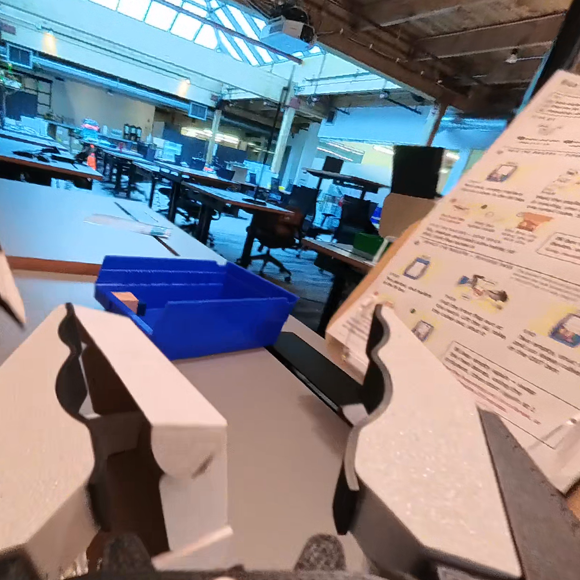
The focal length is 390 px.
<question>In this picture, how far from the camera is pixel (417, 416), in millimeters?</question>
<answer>86 mm</answer>
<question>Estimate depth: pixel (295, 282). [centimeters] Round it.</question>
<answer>449 cm</answer>
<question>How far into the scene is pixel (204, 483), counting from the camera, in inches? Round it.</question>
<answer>9 in</answer>
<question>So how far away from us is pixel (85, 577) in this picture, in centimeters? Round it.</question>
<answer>4 cm</answer>
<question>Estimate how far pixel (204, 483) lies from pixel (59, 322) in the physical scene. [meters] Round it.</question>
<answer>0.16 m</answer>
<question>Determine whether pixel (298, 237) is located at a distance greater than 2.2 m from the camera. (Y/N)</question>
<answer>Y</answer>
